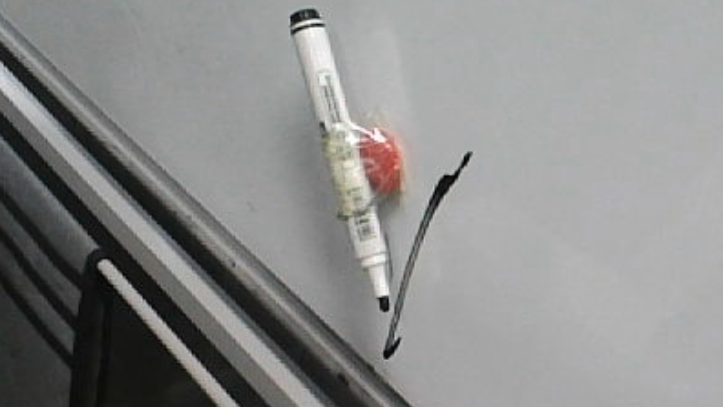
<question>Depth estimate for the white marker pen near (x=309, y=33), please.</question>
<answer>About 0.385 metres from the camera.</answer>
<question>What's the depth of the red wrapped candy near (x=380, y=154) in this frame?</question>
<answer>0.388 metres.</answer>
